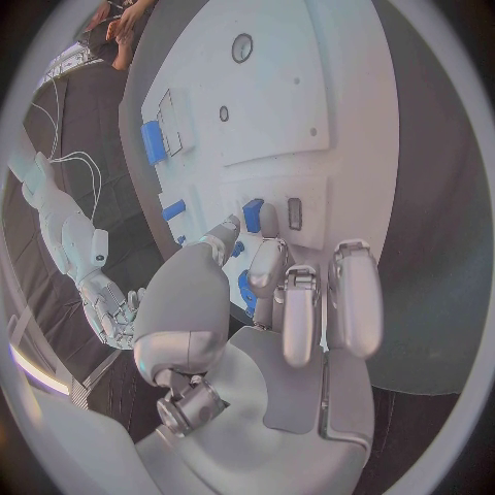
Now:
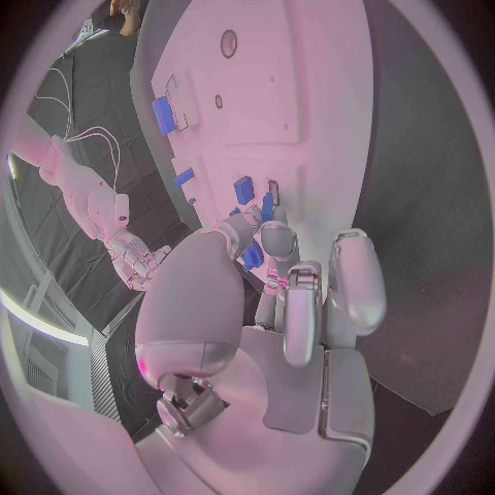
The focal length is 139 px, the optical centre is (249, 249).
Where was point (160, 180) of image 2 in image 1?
[144, 224]
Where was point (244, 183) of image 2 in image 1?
[256, 205]
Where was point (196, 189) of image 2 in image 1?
[187, 224]
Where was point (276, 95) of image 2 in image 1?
[302, 98]
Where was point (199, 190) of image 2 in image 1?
[191, 225]
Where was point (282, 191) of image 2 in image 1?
[306, 209]
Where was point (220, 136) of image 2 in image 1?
[222, 155]
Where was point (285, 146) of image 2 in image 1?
[308, 158]
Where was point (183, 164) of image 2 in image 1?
[172, 197]
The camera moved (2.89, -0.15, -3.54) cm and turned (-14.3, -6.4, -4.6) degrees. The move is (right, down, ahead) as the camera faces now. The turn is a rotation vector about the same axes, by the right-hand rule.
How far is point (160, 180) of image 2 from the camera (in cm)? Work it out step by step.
Same point in image 1: (144, 224)
Lens distortion: too large to triangulate
Depth ~ 92.5 cm
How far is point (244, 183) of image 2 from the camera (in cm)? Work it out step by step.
Same point in image 1: (256, 205)
Lens distortion: too large to triangulate
Depth ~ 14.5 cm
